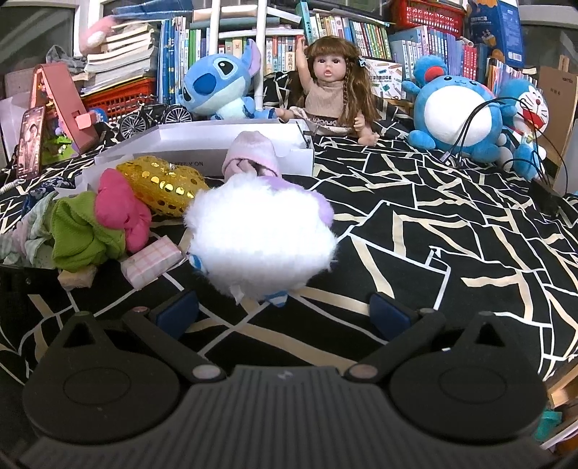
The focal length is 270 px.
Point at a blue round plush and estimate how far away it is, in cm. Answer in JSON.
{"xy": [455, 111], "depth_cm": 40.8}
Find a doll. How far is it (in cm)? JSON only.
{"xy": [332, 86], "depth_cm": 47.7}
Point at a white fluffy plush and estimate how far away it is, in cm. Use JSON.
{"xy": [260, 234], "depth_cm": 14.1}
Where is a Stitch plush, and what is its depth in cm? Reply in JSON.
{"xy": [217, 82], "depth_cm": 43.7}
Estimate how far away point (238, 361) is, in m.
0.12
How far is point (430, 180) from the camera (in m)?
0.34
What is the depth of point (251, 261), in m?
0.14
